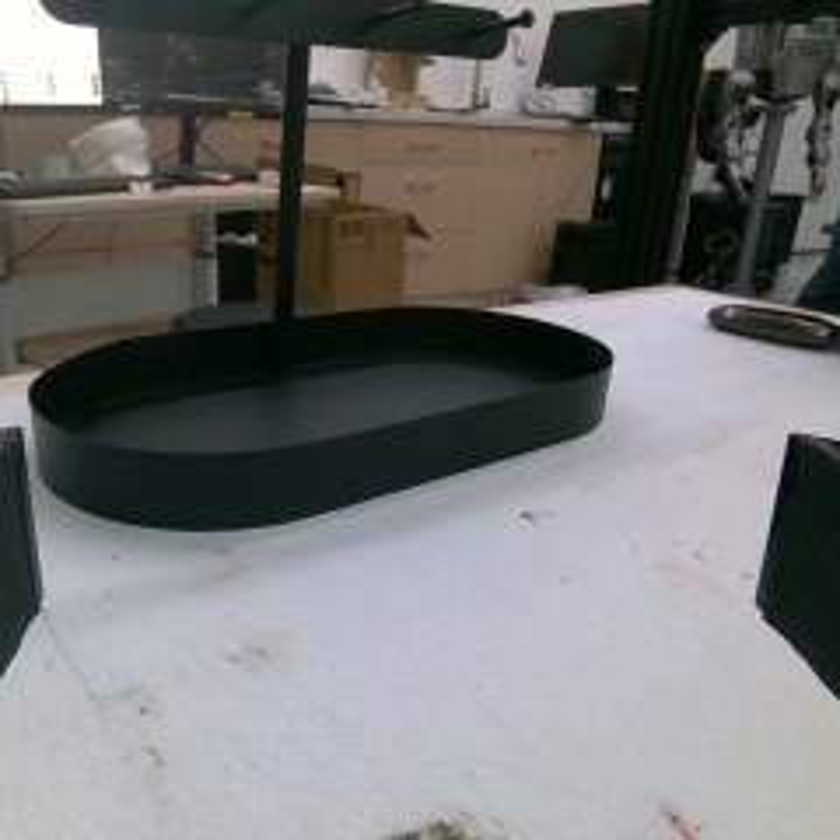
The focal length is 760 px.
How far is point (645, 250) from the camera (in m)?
1.49
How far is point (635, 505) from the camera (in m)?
0.30
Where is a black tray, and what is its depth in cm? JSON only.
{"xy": [369, 439], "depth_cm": 28.7}
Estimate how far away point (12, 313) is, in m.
1.88
